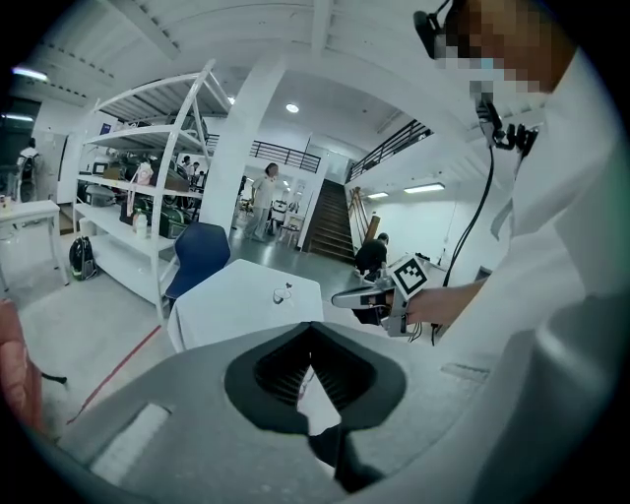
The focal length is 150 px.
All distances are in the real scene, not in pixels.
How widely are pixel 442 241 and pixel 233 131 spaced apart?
3.866 meters

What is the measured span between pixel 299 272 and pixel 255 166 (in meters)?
5.911

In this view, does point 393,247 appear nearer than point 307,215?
No

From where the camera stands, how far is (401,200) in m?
4.091

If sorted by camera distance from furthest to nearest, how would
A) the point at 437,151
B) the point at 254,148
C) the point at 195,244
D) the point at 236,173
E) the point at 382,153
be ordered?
the point at 254,148 > the point at 382,153 > the point at 437,151 > the point at 236,173 > the point at 195,244

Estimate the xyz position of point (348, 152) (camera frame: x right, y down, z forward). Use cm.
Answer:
(155.0, -441.2, 587.0)

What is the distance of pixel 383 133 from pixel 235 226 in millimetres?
7145

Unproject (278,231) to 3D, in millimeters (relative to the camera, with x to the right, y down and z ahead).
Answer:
(-994, -503, 3976)

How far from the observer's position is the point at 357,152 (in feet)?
19.163

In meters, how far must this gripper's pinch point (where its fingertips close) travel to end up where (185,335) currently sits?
0.554

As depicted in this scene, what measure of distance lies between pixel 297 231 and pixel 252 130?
7.836 ft

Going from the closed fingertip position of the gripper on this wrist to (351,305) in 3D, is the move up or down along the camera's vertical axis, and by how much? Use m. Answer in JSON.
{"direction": "down", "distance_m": 0.055}

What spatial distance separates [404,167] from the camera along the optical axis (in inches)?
114.15

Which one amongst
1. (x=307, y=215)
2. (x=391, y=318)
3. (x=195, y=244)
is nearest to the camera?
(x=391, y=318)

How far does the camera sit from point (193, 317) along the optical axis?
0.437 metres

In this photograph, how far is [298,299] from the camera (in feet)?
2.641

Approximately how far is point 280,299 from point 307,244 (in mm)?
2747

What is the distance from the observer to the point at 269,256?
265.4cm

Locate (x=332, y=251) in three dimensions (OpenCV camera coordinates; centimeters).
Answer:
(44.5, 3.4, 368.0)

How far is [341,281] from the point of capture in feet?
8.270

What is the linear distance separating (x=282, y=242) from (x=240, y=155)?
2.560 metres

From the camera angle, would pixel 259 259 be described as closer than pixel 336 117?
Yes

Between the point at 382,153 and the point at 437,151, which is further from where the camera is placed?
the point at 382,153

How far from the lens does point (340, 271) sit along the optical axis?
2.981 meters

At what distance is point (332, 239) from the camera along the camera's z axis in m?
3.825

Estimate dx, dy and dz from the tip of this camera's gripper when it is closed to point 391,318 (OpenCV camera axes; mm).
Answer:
(137, 76, 138)

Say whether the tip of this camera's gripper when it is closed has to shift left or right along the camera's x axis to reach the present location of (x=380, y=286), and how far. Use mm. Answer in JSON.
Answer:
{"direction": "right", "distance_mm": 123}
